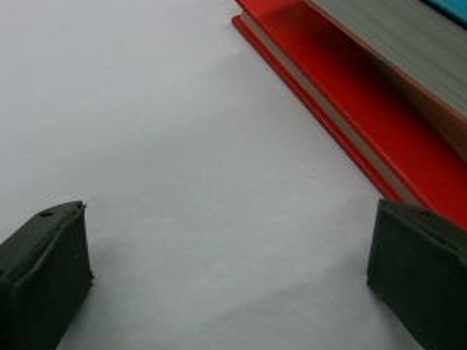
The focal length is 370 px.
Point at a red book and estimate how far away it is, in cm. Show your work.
Pixel: (403, 156)
Edges: (369, 176), (425, 123)
Apparent span = √((425 − 369)² + (176 − 123)²) = 77 px
Physical span ≈ 2.4 cm
Distance from the camera = focal length × physical span / apparent span = 370 × 2.4 / 77 = 11.5 cm
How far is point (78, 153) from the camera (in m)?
0.123
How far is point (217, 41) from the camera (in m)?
0.149
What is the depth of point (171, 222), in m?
0.111
